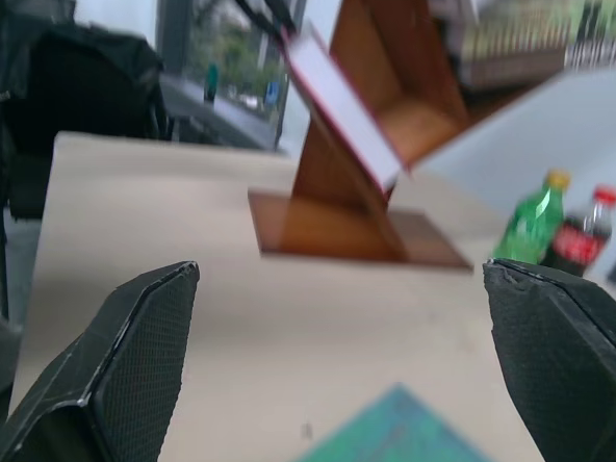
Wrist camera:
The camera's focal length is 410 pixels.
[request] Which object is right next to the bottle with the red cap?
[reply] the green bottle
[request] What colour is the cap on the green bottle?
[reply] The cap on the green bottle is yellow.
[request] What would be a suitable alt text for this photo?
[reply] A blurry view between two dark gripper fingers shows a pale tabletop with a brown stand and drink bottles.
[request] Is pixel column 610, row 8 less than 0.8 metres away from where the picture was taken?
[reply] Yes.
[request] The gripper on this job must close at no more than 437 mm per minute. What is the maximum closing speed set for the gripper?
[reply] 437 mm per minute
